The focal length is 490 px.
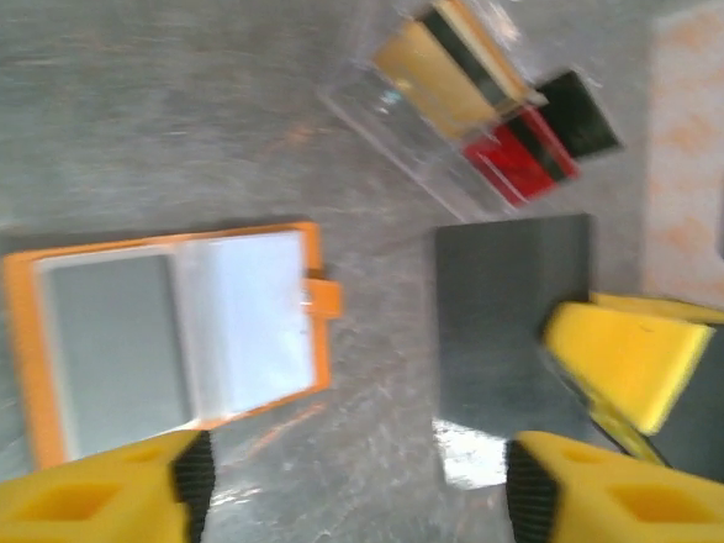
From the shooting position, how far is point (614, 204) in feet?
1.937

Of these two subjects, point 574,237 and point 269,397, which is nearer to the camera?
point 574,237

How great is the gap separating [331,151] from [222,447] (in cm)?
18.7

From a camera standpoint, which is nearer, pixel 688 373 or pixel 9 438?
pixel 688 373

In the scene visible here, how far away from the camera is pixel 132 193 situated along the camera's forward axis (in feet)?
0.754

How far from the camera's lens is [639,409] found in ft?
0.441

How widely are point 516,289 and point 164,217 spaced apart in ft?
0.575

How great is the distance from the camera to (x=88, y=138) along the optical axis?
8.52 inches

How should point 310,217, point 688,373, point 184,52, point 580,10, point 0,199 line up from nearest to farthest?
1. point 688,373
2. point 0,199
3. point 184,52
4. point 310,217
5. point 580,10

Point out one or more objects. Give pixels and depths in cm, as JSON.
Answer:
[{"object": "thin flat grey credit card", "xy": [513, 310], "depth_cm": 14.9}]

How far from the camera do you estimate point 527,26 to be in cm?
45.1

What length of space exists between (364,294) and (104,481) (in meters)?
0.263

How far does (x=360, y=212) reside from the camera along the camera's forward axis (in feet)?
1.066

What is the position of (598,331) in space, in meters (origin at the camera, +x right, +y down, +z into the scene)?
(0.070, 0.018, 0.143)

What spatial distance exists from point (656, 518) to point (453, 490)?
1.181 ft

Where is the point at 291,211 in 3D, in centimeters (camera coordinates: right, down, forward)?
(-4.2, -3.6, 28.9)

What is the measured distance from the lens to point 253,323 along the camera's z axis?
0.854 feet

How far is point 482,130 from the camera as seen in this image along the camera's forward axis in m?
0.334
